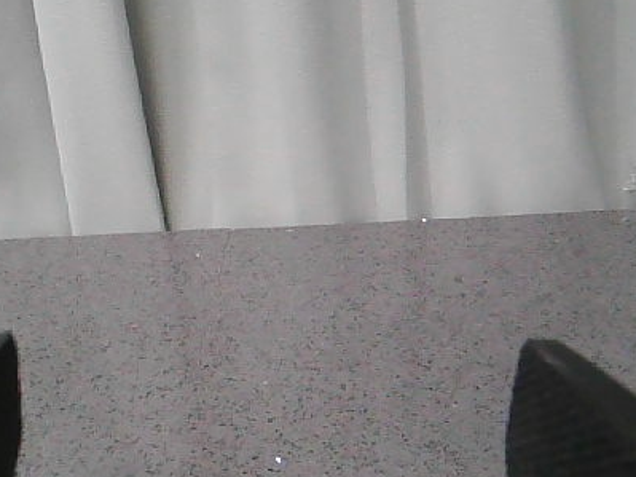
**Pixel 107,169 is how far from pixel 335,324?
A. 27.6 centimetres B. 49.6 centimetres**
A

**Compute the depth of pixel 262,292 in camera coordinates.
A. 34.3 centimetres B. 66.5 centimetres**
B

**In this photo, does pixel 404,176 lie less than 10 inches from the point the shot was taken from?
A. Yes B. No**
B

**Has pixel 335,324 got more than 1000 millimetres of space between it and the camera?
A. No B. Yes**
A

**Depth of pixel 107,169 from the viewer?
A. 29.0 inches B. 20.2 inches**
A

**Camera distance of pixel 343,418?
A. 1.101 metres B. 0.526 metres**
B

